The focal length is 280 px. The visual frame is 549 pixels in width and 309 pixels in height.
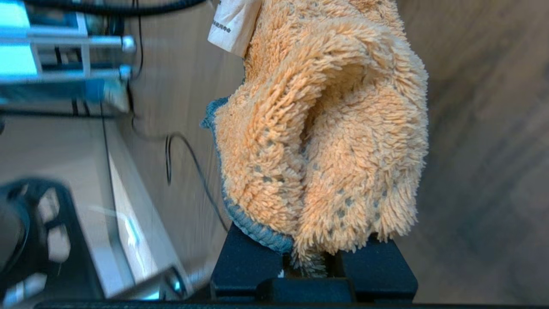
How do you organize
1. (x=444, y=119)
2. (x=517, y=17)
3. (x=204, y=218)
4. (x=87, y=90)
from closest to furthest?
(x=517, y=17) → (x=444, y=119) → (x=204, y=218) → (x=87, y=90)

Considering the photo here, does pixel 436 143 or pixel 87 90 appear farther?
pixel 87 90

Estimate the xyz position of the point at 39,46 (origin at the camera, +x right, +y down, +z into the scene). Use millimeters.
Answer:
(-775, -356, 893)

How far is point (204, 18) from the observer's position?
23.68 inches

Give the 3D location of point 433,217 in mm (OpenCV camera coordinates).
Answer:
(157, 62, 273)

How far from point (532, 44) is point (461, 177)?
11.4 centimetres

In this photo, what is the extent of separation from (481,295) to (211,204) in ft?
2.00

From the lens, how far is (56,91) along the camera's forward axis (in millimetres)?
1174

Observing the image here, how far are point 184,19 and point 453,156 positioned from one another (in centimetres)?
67.8

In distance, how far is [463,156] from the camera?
24.4 centimetres

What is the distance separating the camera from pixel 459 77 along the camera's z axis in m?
0.23

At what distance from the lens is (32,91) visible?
3.760 feet

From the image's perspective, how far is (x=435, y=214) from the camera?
272mm

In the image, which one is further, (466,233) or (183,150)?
(183,150)

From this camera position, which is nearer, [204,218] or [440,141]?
[440,141]

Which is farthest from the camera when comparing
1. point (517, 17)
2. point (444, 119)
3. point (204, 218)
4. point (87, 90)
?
point (87, 90)

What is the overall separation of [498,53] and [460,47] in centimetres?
2.7

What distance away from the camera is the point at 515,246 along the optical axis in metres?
0.23

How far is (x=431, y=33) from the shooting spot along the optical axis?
242mm

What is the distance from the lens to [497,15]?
20.7 cm

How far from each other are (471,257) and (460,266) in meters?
0.01

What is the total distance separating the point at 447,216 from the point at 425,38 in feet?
0.55

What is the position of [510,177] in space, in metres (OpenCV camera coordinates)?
(0.191, 0.018, 0.223)
